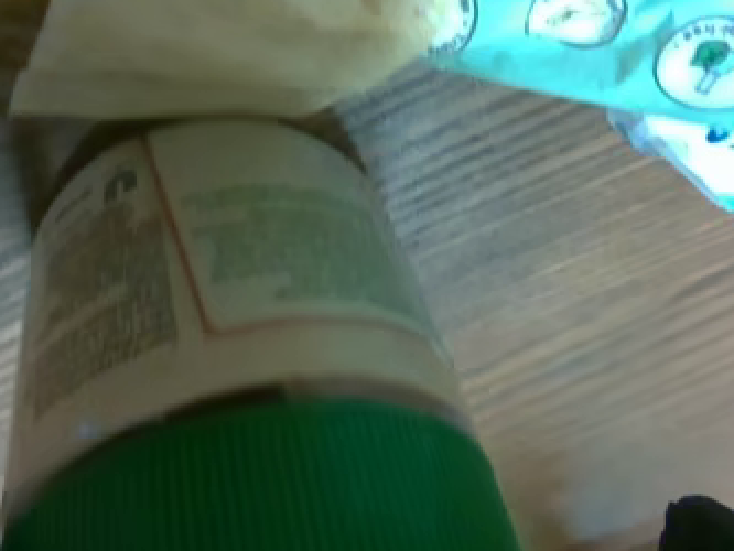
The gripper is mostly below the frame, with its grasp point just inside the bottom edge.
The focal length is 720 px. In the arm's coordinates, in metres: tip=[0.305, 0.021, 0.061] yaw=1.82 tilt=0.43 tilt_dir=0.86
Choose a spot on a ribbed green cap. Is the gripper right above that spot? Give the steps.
Ribbed green cap: pixel (276, 534)
Where the gripper would land: (257, 215)
Gap right in the picture ≈ -0.008 m (as if seen from straight overhead; perspective puts the point's pixel right of the landing spot)
Gap up in the picture ≈ 0.025 m (as if seen from straight overhead; perspective puts the point's pixel below the landing spot)
Picture right, in the arm's axes = (cos(yaw), sin(yaw)) = (cos(1.82), sin(1.82)) = (-0.247, 0.969)
Picture up, in the arm's axes = (-sin(yaw), cos(yaw)) = (-0.969, -0.247)
Move = gap right * picture right + gap up * picture up = -0.008 * (-0.247, 0.969) + 0.025 * (-0.969, -0.247) = (-0.022, -0.014) m
Goal = tip + move = (0.305, 0.021) + (-0.022, -0.014) = (0.283, 0.007) m
Length of the move = sqrt((-0.022)^2 + (-0.014)^2) = 0.026 m
Lined up (within 0.02 m)? 0.026 >= 0.02, so no
